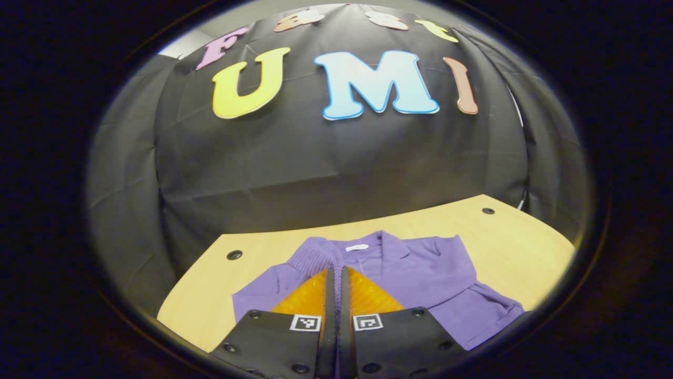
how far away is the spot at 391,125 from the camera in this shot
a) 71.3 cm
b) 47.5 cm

b

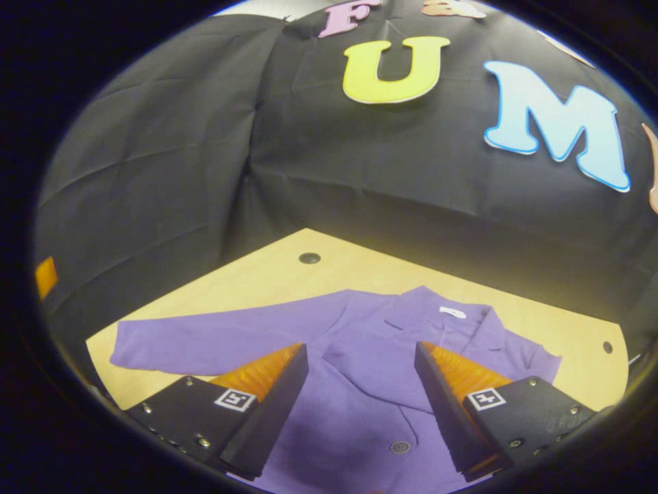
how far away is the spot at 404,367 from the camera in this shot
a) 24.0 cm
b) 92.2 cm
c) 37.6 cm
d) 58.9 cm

a

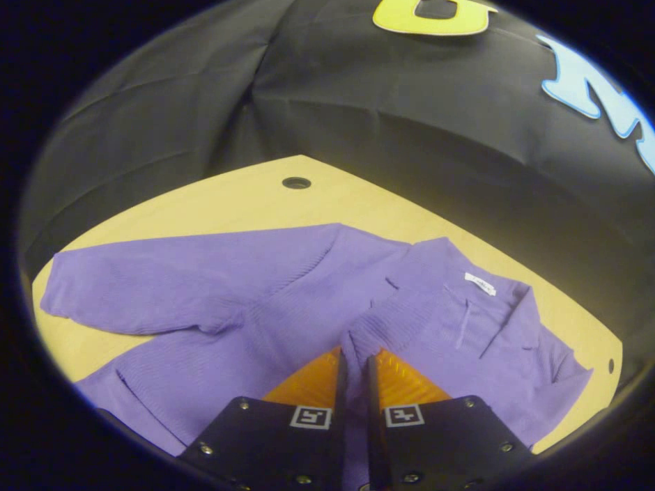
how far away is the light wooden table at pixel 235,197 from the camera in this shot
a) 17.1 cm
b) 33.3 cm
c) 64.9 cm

b

